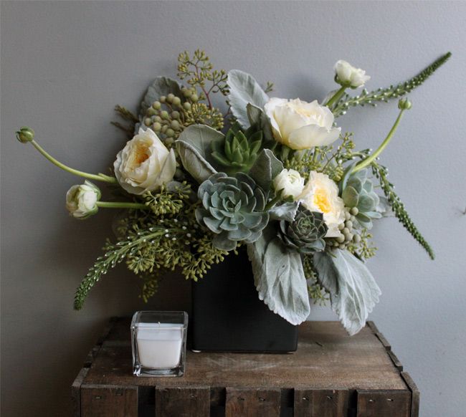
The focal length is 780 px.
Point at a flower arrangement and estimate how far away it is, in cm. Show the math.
Location: (249, 190)
Endpoints: (20, 140), (403, 208)
Apparent size = √((403 − 20)² + (208 − 140)²) = 389 px
Actual size ≈ 44.9 cm
Distance from the camera = focal length × actual size ÷ apparent size = 780 × 44.9 ÷ 389 = 90.0 cm
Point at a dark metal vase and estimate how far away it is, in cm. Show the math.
Location: (236, 312)
Endpoints: (200, 279), (293, 351)
Apparent size = √((293 − 200)² + (351 − 279)²) = 118 px
Actual size ≈ 14.2 cm
Distance from the camera = focal length × actual size ÷ apparent size = 780 × 14.2 ÷ 118 = 93.9 cm
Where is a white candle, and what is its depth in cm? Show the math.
Location: (159, 344)
Endpoints: (158, 323), (160, 368)
Apparent size = √((160 − 158)² + (368 − 323)²) = 45 px
Actual size ≈ 5.2 cm
Distance from the camera = focal length × actual size ÷ apparent size = 780 × 5.2 ÷ 45 = 90.1 cm
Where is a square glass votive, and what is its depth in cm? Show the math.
Location: (159, 343)
Endpoints: (156, 375), (161, 311)
Apparent size = √((161 − 156)² + (375 − 311)²) = 64 px
Actual size ≈ 7.4 cm
Distance from the camera = focal length × actual size ÷ apparent size = 780 × 7.4 ÷ 64 = 90.2 cm
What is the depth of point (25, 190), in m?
1.050
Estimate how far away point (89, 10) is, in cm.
102.4
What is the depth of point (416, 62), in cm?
104.9
